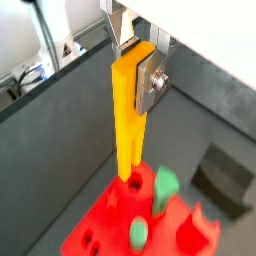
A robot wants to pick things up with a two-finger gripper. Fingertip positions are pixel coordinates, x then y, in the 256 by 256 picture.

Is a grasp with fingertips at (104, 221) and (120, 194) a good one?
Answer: Yes

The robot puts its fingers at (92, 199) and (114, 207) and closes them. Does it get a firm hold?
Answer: No

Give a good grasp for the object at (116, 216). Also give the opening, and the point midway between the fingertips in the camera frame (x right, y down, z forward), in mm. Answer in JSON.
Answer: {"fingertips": [[106, 201], [125, 209]], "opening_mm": 44, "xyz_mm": [-20, 122, 333]}

